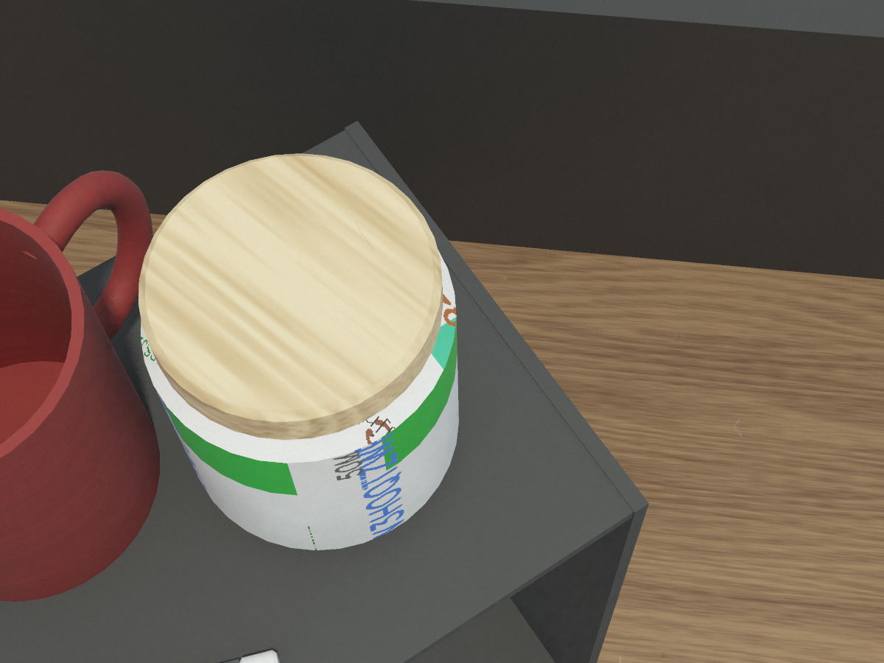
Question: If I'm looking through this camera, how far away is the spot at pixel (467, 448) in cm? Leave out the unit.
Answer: 42.8

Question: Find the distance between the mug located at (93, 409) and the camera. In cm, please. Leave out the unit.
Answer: 35.7

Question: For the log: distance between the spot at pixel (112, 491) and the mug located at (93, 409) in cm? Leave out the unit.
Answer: 3.9

